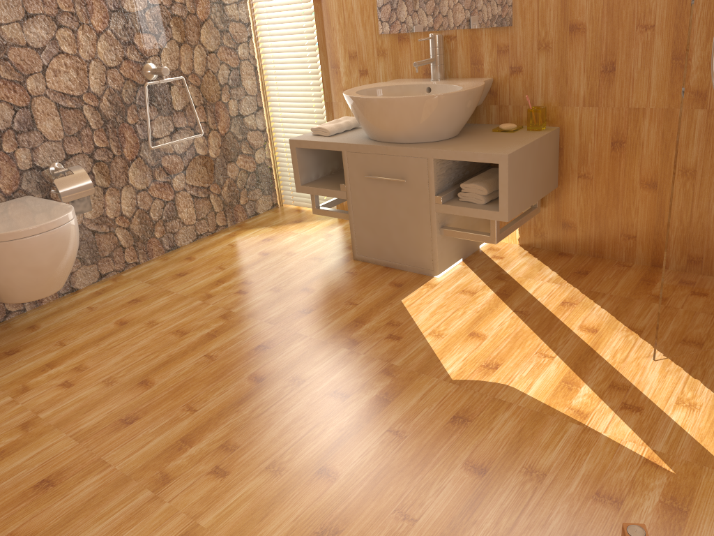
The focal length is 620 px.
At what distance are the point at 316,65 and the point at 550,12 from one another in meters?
1.32

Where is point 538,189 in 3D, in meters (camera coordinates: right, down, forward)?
(0.76, -0.33, 2.58)

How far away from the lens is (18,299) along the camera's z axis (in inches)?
95.5

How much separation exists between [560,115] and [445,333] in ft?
3.60

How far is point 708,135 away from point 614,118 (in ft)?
2.80

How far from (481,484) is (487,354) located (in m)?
0.61

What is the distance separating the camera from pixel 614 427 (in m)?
1.71

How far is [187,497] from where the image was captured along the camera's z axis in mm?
1616

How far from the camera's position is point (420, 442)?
68.0 inches

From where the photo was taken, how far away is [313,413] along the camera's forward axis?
190cm

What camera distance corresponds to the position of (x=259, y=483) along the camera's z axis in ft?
5.38

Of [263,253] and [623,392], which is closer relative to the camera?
[623,392]

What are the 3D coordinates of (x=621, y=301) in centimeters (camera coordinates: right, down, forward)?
(101, 13, 236)

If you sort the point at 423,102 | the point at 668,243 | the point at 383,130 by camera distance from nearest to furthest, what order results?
1. the point at 668,243
2. the point at 423,102
3. the point at 383,130

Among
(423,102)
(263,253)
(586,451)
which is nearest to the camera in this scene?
(586,451)

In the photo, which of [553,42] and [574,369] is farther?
[553,42]

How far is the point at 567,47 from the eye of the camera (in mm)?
2499

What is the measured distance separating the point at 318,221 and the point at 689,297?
7.02 feet

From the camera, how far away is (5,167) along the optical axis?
8.53ft

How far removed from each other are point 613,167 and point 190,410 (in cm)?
191

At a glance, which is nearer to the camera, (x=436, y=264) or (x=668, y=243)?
(x=668, y=243)

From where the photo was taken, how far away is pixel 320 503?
5.09 ft

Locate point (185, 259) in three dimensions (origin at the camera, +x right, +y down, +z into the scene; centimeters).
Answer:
(-89, -5, 323)
